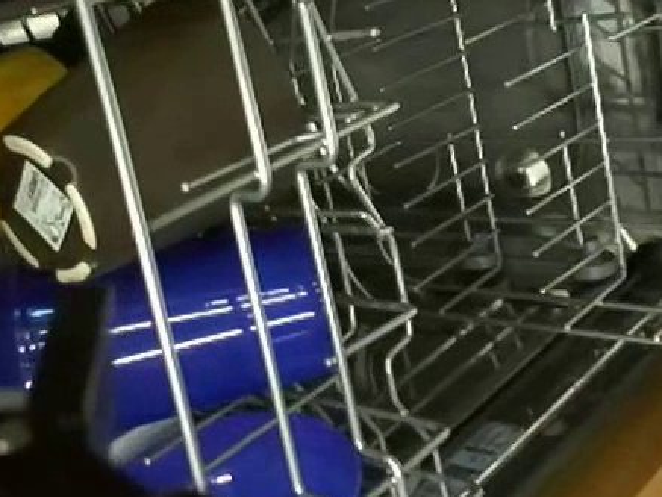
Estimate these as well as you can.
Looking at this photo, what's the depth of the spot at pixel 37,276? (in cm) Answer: Close to 43.1 cm.
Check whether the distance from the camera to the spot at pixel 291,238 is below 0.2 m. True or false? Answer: False.
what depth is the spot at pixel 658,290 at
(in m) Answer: Approximately 0.833 m.
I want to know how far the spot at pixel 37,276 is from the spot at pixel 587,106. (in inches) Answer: The distance is about 20.0 in.
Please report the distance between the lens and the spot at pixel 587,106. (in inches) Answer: Roughly 32.5 in from the viewpoint.
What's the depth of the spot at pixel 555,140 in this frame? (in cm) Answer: Depth: 85.2 cm.
